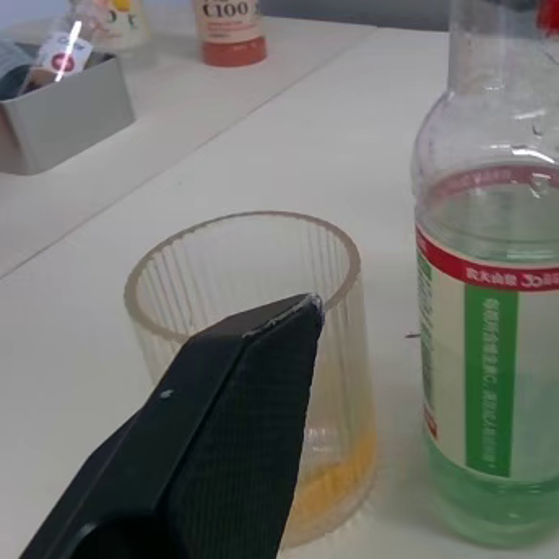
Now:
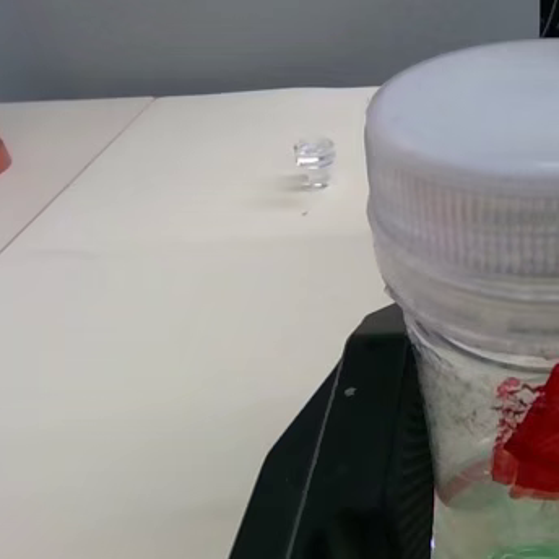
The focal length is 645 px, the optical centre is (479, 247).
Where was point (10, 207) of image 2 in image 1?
[263, 84]
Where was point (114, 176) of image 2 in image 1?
[338, 76]
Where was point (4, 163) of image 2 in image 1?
[262, 55]
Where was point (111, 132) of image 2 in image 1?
[341, 46]
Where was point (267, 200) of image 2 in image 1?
hidden
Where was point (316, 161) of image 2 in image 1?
hidden
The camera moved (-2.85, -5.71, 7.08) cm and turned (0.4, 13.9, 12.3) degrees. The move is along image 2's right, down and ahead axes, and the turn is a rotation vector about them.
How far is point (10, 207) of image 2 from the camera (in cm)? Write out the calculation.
In image 1: (263, 84)
Lens distortion: too large to triangulate
Depth ≈ 45.2 cm
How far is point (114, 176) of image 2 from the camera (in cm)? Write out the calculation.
In image 1: (338, 76)
Lens distortion: small
Without the rotation = (338, 76) rotated by (-0.4, -13.9, -12.3) degrees = (125, 120)
Disparity in y = 120 - 176 = -56 px
Pixels from centre = 120 - 247 = -127 px
Depth = (focal length × move down - pixels from centre × move ahead) / disparity = (645 × (-5.71) - (-127) × 7.08) / (-56) = (-3682.95 - (-899.16)) / (-56) = -2783.79 / (-56) = 49.7 cm
